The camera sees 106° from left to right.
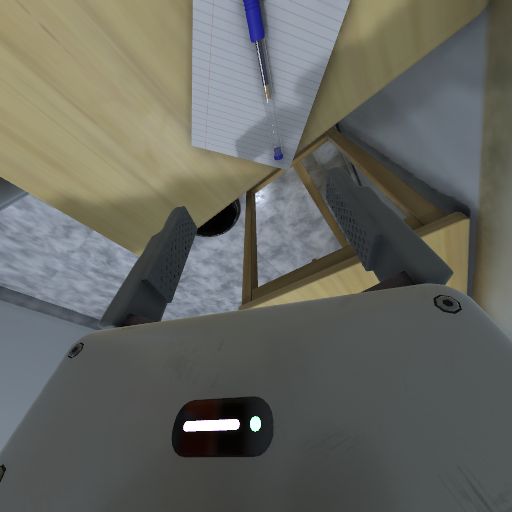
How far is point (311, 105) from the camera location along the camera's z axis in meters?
0.173

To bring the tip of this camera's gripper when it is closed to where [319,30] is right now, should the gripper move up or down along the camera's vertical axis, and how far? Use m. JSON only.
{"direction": "up", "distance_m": 0.127}

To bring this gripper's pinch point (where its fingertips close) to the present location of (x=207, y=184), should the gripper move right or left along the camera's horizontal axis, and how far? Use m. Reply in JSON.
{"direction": "left", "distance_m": 0.057}

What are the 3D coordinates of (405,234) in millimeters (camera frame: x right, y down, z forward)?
(55, -8, 70)

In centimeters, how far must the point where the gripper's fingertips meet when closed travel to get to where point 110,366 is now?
12.0

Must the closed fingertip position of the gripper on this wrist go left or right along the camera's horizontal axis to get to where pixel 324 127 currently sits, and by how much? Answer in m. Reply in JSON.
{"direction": "right", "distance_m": 0.069}

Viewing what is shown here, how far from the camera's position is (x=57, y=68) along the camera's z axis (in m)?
0.159

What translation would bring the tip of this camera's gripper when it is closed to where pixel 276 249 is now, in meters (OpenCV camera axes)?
(0.144, -0.006, 1.195)

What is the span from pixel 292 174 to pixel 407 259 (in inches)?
39.64

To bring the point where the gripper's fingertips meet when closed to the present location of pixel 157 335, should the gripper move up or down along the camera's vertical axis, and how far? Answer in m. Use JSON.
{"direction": "down", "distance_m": 0.061}

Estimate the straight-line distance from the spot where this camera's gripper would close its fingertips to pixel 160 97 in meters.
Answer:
0.138

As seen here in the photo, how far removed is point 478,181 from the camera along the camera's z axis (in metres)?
0.244

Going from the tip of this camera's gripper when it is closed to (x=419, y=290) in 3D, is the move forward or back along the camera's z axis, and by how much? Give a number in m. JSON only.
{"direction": "back", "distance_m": 0.097}

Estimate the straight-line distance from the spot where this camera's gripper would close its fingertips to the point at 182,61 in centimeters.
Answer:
13.5

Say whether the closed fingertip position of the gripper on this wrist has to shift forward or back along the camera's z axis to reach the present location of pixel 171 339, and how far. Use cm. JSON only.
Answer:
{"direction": "back", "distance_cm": 9.1}

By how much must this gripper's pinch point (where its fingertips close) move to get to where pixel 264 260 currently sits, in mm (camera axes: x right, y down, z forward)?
(64, 73, 1272)

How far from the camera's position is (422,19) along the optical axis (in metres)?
0.144

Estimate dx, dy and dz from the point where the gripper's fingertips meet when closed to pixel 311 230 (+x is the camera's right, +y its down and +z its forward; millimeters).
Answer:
(355, -123, 1083)

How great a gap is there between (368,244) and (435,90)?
303 mm

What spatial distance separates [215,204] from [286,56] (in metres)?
0.154
